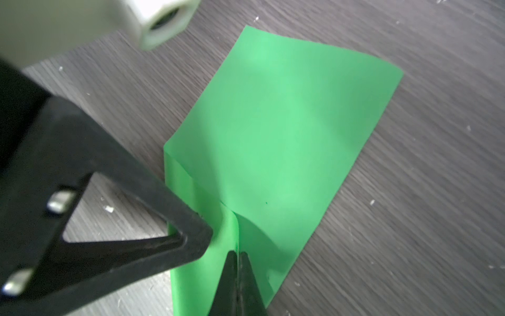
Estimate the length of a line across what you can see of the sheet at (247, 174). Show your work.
Physical size ≈ 16.9 cm
Edge pixels: (173, 302), (323, 44)
Apparent size = √((323 - 173)² + (302 - 44)²) = 298 px
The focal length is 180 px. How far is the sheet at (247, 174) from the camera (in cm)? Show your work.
Depth = focal length · physical size / apparent size = 180 · 16.9 / 298 = 10.2 cm
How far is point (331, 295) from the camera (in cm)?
8.9
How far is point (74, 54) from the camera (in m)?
0.14
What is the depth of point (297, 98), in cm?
10.8
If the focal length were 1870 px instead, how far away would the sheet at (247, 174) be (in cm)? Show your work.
Depth = focal length · physical size / apparent size = 1870 · 16.9 / 298 = 106.1 cm
